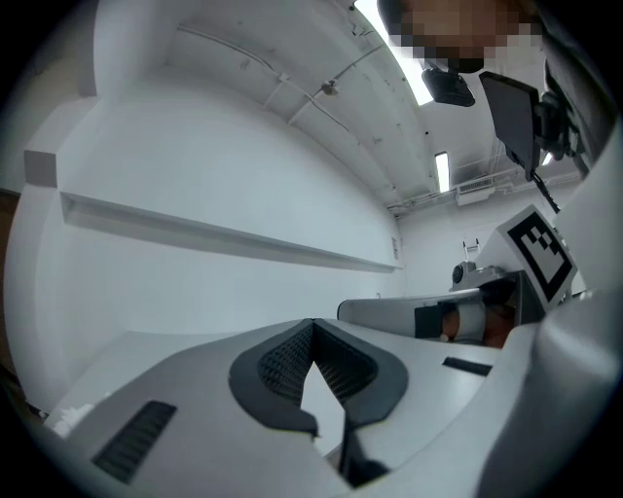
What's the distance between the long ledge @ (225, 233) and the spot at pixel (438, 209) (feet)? 14.5 feet
